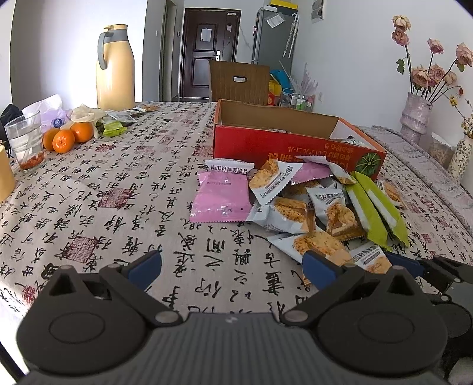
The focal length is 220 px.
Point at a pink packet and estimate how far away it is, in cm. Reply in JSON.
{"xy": [221, 198], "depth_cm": 25.5}
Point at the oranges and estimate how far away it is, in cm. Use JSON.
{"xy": [66, 137], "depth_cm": 35.2}
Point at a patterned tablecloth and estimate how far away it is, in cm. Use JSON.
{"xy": [118, 189], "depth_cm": 28.2}
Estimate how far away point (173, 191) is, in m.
0.29
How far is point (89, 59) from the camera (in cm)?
206.4
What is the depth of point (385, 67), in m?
0.91
